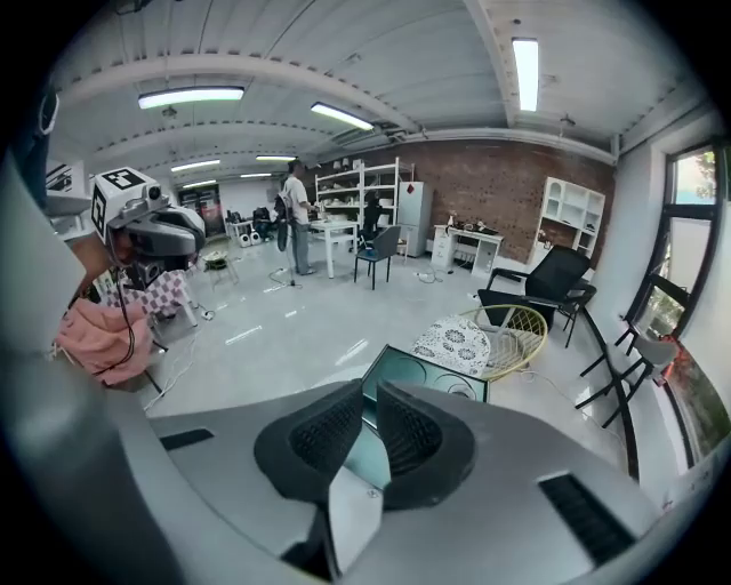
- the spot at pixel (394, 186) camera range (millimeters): 3517
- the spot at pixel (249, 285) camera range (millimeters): 2536
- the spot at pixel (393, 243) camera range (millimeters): 2275
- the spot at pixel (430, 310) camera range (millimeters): 2065
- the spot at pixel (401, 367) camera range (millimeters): 405
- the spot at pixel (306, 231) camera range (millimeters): 2566
